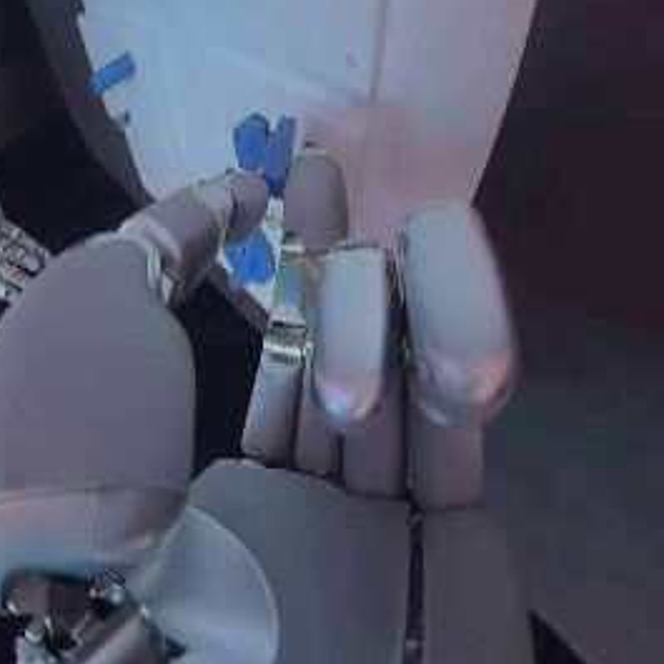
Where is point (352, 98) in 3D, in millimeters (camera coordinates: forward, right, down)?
(133, 12, -79)

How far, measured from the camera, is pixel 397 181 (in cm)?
14.8

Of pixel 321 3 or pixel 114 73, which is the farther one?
pixel 114 73

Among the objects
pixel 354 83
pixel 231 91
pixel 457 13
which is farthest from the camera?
pixel 231 91

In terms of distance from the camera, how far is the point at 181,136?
9.17 inches

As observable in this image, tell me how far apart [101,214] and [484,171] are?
3.349 ft

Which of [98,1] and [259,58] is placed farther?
[98,1]

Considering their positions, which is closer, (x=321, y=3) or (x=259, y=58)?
(x=321, y=3)

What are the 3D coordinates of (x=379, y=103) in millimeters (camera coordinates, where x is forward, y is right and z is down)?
(128, 23, -73)

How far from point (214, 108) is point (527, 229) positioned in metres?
0.186

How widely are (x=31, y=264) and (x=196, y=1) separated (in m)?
0.319

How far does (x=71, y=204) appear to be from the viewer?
0.781 metres

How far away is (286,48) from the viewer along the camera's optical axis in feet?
0.425

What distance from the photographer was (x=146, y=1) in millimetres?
156

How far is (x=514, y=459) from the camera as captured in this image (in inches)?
8.83

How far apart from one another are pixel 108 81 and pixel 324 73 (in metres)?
0.183

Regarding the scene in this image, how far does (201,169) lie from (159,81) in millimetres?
69

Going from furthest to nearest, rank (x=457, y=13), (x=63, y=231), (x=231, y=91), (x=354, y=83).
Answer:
1. (x=63, y=231)
2. (x=231, y=91)
3. (x=354, y=83)
4. (x=457, y=13)

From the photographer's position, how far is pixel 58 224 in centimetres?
75.3

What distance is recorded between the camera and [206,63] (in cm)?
16.4

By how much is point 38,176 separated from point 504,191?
4.032ft

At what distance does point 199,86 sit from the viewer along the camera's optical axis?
182 mm

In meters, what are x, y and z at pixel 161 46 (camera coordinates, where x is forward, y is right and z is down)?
(0.176, -0.110, -0.159)
